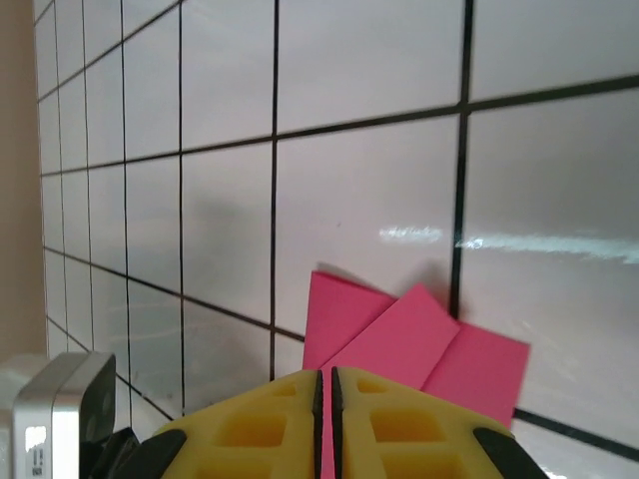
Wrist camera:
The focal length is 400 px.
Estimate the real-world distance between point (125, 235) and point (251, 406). about 31.9 cm
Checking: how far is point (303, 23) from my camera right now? about 18.4 cm
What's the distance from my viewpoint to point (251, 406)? about 7.1 cm
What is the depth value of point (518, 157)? about 12.3 cm
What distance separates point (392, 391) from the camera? about 7.6 cm
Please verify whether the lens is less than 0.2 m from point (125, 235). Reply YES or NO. NO
